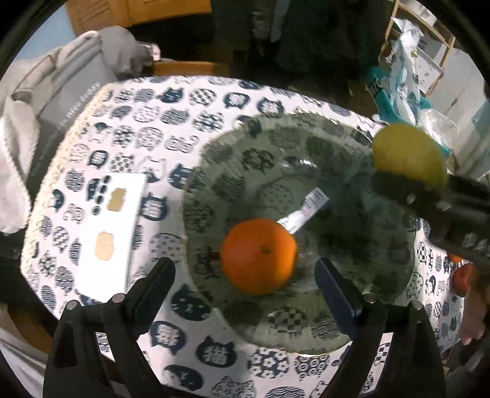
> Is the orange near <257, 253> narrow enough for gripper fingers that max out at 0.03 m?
No
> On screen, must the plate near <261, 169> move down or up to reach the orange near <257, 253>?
down
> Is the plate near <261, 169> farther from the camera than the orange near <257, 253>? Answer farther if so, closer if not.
farther
